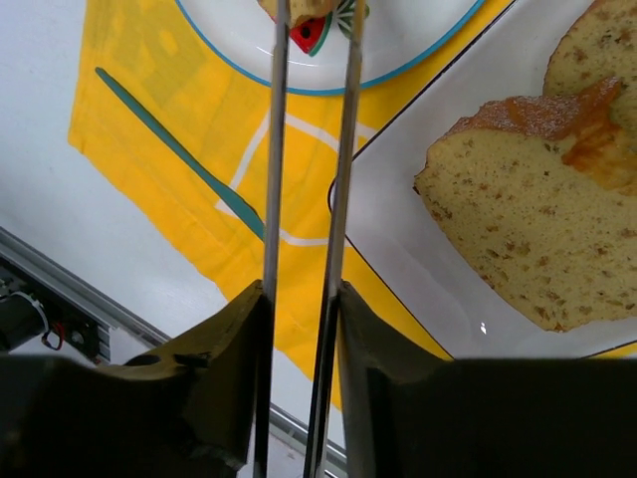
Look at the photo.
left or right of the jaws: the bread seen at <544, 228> right
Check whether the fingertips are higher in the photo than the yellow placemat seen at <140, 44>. no
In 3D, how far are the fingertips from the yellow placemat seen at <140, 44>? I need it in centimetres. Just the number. 23.2
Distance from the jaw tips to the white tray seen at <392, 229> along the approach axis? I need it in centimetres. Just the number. 6.4
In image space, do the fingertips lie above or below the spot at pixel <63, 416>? above
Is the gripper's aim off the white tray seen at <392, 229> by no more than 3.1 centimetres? no
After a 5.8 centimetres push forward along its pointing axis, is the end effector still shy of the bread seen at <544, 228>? no
